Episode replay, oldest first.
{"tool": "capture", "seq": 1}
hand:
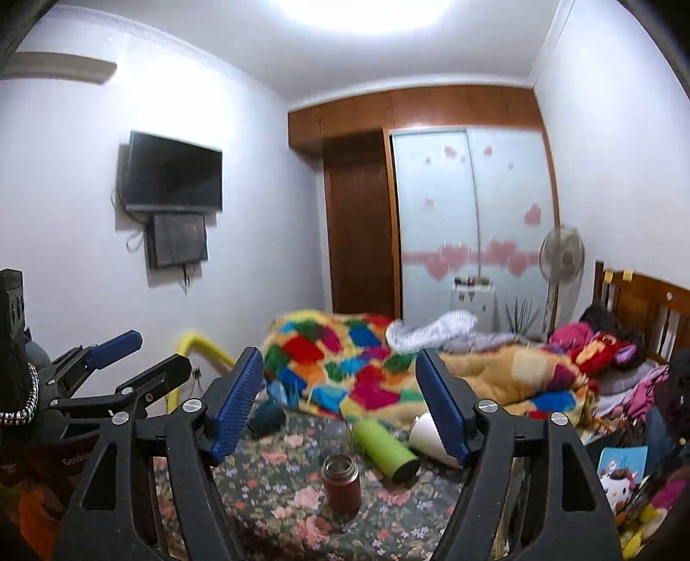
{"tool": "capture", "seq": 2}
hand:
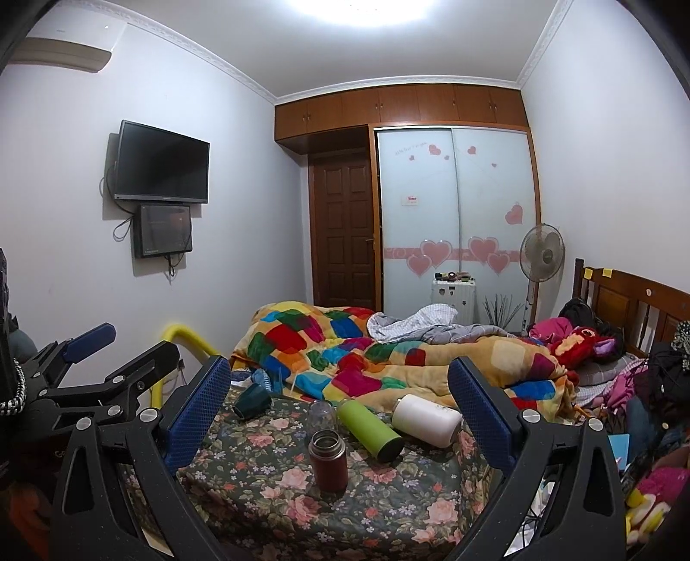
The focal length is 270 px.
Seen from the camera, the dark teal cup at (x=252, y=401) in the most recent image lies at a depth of 0.59m.
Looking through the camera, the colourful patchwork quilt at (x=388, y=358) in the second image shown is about 1.03m away.
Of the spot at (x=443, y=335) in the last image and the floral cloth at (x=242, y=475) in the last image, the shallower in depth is the floral cloth at (x=242, y=475) in the last image.
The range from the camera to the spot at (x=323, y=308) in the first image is 3.34m.
